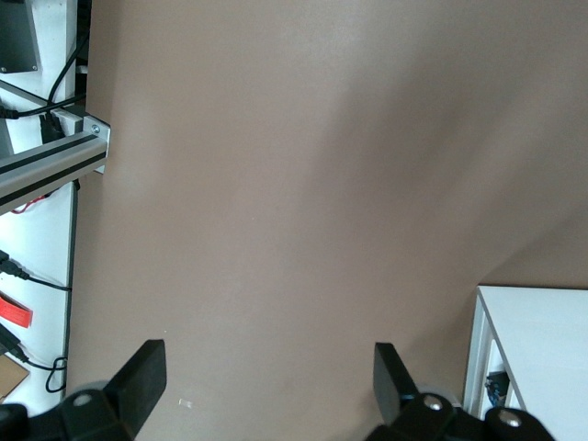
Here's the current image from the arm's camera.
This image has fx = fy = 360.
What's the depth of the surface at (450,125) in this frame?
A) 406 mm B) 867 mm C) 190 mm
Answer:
A
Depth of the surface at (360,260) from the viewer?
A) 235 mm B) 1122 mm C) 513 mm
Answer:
C
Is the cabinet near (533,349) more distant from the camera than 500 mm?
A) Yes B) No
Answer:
B
